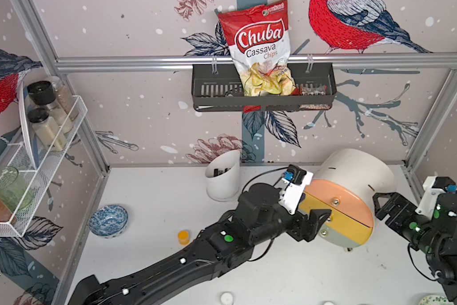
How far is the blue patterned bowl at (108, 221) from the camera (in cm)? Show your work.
Real size ≈ 10.4 cm
Edge pixels: (108, 205), (108, 237)
Apparent size = 237 - 205 = 32 px
Focal length ≈ 320 px
Distance from the camera = focal length × real size / apparent size = 320 × 10.4 / 32 = 104.0 cm
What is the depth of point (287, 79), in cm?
89.6
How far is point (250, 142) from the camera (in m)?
1.219
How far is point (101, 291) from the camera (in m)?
0.444
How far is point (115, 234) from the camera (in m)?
0.983
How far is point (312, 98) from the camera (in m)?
0.906
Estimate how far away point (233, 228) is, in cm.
59.8
